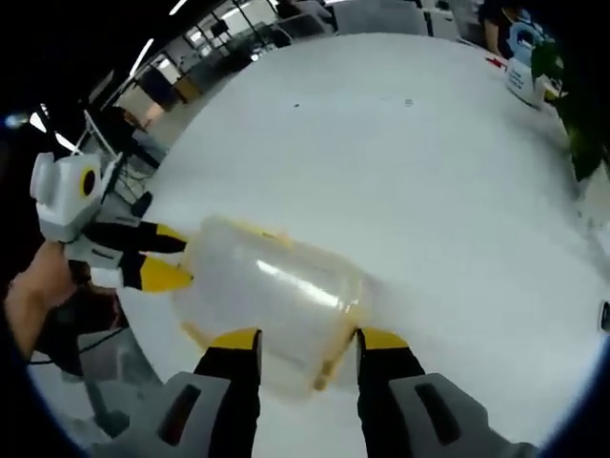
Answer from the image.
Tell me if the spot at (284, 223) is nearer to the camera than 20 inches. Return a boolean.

true

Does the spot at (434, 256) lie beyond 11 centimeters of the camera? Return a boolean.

true

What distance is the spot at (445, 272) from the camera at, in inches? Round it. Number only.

6

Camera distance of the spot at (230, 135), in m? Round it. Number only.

0.39

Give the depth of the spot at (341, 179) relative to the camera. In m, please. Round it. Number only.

0.24

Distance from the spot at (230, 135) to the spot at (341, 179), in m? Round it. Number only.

0.30

